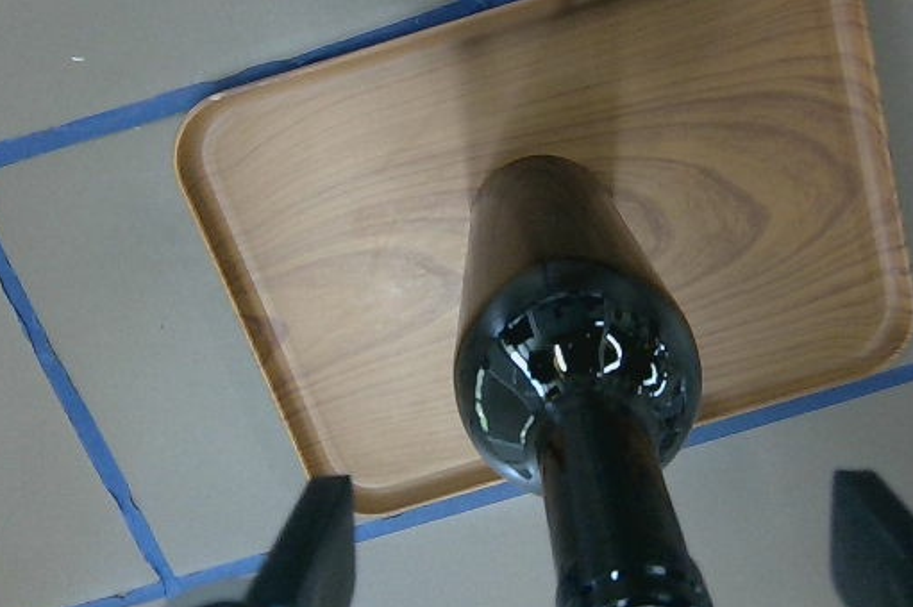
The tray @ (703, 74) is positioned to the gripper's right.
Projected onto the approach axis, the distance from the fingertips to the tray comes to 22.5cm.
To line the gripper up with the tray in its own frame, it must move 9.0cm up.
